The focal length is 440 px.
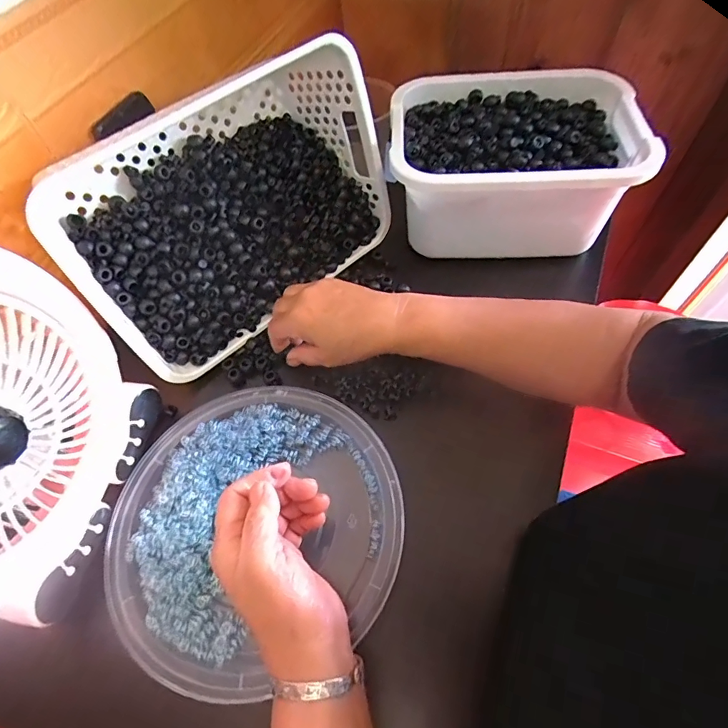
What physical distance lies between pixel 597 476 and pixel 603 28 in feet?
2.012

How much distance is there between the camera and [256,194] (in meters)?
0.458

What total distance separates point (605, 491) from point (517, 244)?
10.48 inches

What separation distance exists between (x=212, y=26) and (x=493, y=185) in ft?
1.577

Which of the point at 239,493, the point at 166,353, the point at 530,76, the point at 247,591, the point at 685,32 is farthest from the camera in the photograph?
the point at 685,32

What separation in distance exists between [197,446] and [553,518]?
1.129 ft

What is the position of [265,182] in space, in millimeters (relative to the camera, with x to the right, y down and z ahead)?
(-104, -191, 460)

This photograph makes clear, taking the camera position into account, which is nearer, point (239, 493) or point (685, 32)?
point (239, 493)

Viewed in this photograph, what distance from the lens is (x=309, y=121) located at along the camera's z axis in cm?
49.3

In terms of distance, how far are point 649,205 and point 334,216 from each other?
2.277 feet

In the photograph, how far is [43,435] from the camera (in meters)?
0.312

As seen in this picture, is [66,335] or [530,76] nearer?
[66,335]

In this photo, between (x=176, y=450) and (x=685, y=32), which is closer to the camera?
(x=176, y=450)

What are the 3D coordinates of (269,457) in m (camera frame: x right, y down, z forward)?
(-0.085, 0.084, 0.391)

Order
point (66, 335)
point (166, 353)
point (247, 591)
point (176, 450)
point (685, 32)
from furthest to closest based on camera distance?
1. point (685, 32)
2. point (166, 353)
3. point (176, 450)
4. point (66, 335)
5. point (247, 591)

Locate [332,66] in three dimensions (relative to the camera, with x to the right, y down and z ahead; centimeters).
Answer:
(-3.0, -28.4, 41.5)

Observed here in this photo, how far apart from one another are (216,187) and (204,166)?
0.84 inches

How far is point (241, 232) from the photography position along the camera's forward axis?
440mm

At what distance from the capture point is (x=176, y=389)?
1.392 ft

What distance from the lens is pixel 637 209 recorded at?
32.63 inches

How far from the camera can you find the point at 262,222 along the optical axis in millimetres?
449

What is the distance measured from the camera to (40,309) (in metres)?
0.313

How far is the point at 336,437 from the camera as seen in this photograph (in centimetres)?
39.6
